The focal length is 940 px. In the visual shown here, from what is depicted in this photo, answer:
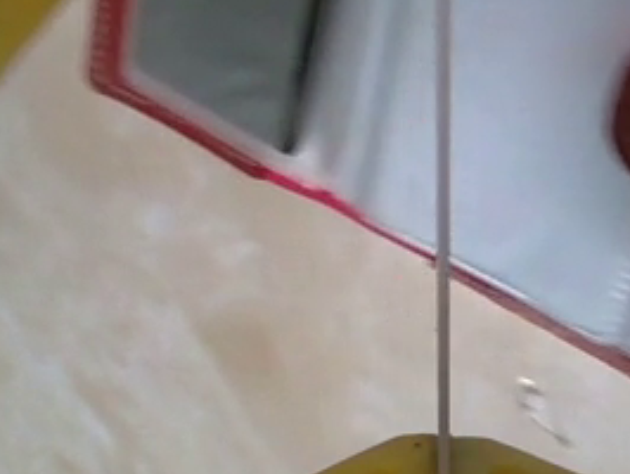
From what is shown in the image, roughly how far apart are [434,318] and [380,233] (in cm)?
2.0

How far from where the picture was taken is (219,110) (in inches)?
8.02

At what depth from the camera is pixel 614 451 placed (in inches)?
6.61

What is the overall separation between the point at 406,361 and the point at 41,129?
12.6 centimetres

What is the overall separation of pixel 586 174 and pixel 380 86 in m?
0.04

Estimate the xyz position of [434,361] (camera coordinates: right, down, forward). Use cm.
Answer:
(2.4, 2.5, 19.1)

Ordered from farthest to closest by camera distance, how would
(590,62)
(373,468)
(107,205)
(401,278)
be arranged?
(107,205)
(401,278)
(590,62)
(373,468)

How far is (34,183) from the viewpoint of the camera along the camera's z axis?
0.27m

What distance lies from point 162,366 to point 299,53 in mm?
103

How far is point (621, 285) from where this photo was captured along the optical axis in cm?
15.1

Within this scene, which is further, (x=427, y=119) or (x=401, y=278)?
(x=401, y=278)

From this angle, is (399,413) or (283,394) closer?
(399,413)

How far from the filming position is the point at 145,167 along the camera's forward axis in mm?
236

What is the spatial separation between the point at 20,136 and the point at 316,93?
11.8cm

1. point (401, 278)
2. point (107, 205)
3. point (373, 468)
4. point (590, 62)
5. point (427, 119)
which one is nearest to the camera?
point (373, 468)

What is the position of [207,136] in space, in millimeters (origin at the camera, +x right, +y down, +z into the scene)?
(-24, -23, 213)

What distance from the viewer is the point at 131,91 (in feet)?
0.75

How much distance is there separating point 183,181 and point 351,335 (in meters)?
0.06

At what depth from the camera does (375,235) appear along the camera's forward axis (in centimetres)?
19.3

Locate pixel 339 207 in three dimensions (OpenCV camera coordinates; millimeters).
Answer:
(6, -6, 196)

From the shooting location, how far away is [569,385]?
170 mm

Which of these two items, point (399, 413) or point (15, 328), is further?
point (15, 328)

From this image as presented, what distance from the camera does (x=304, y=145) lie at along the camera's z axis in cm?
19.0
